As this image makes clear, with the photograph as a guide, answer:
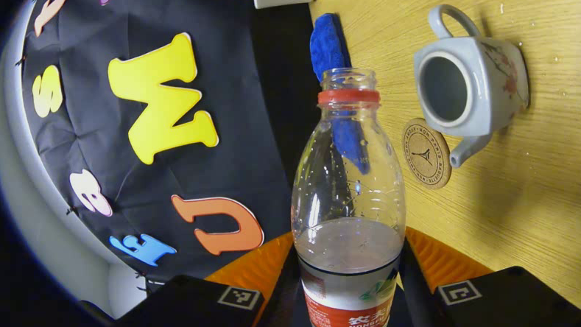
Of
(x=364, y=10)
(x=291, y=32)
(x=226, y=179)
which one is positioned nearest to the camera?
(x=364, y=10)

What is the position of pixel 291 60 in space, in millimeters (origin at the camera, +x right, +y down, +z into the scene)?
(-9, -284, 527)

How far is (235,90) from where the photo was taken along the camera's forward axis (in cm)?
55.0

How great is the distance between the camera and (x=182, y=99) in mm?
556

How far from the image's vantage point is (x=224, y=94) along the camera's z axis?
554 mm

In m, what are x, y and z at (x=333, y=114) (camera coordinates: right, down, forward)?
(0.018, -0.024, 0.096)

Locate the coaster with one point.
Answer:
(426, 153)

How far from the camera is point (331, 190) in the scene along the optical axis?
9.6 cm

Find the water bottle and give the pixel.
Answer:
(348,209)

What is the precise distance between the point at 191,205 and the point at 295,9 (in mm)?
714

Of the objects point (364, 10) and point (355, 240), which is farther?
point (364, 10)

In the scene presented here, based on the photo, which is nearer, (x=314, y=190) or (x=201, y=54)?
(x=314, y=190)

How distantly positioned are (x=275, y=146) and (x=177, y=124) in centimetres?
28.4

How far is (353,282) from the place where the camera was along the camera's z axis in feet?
0.310

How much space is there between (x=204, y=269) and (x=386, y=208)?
0.948 meters

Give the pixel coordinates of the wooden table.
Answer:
(565, 158)

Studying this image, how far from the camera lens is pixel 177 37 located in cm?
48.7

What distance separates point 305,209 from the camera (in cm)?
10.4

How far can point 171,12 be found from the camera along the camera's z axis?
1.487 ft

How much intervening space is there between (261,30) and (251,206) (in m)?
0.543
